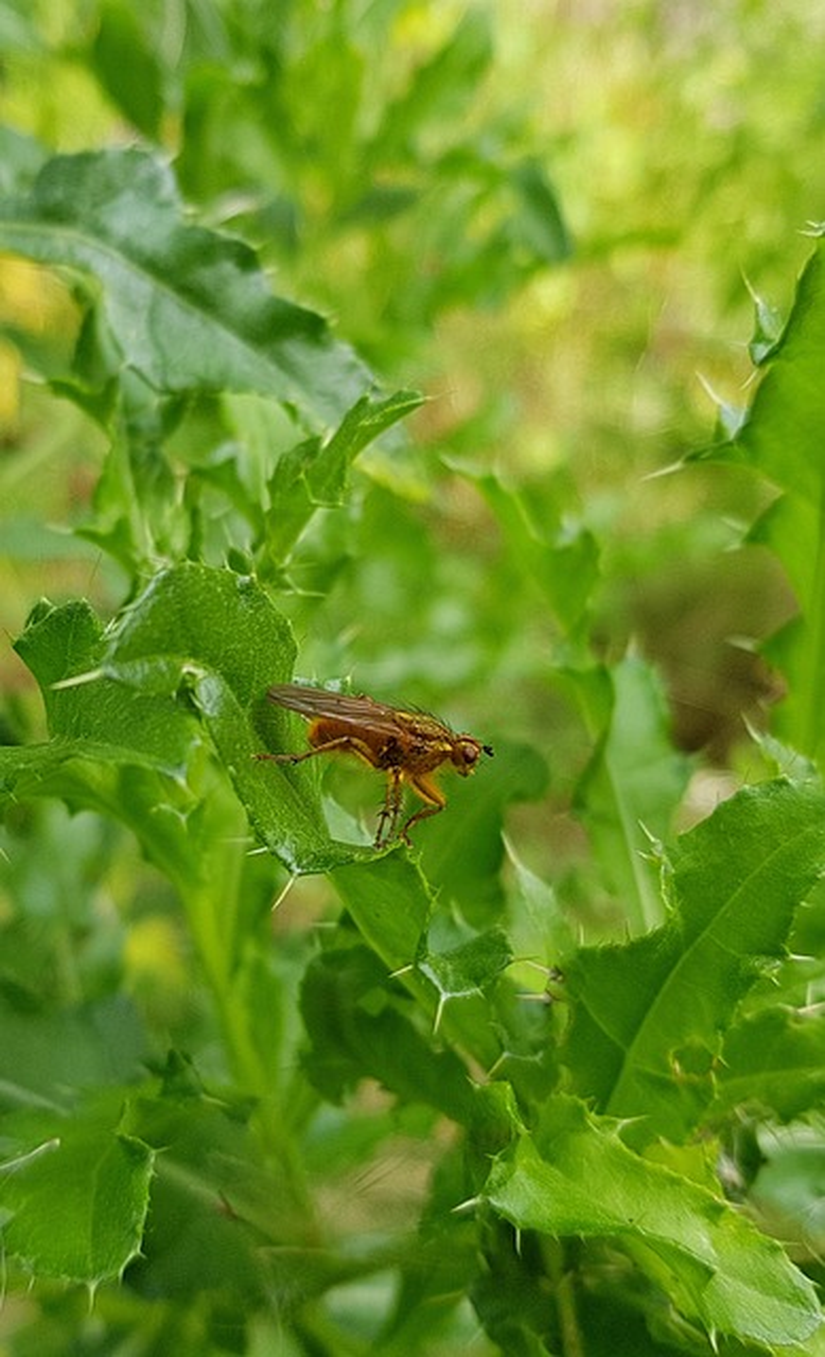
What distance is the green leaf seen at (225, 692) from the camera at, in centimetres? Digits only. 8.5
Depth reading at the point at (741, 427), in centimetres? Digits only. 10.0
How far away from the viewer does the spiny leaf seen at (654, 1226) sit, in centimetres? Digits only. 8.6
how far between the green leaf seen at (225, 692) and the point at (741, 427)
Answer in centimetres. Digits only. 3.1
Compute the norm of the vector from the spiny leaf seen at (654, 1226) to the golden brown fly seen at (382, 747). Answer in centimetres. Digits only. 2.8
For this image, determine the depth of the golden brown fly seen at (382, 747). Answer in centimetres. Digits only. 10.2
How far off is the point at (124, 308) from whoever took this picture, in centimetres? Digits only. 11.3
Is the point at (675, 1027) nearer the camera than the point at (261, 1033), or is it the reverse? point at (675, 1027)
